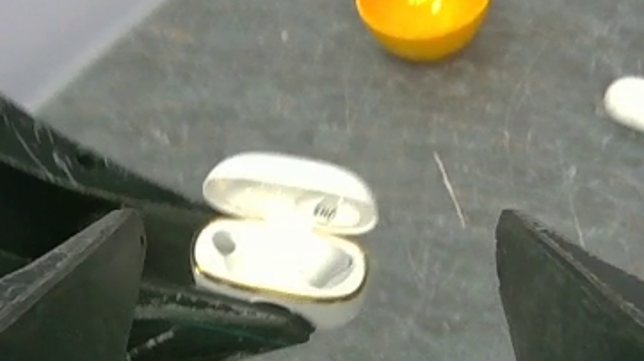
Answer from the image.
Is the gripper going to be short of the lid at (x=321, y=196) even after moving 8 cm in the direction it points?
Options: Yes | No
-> No
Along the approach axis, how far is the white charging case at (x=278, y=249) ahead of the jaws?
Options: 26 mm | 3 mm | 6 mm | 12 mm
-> 26 mm
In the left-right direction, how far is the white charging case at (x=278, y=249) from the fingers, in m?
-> 0.012 m left.
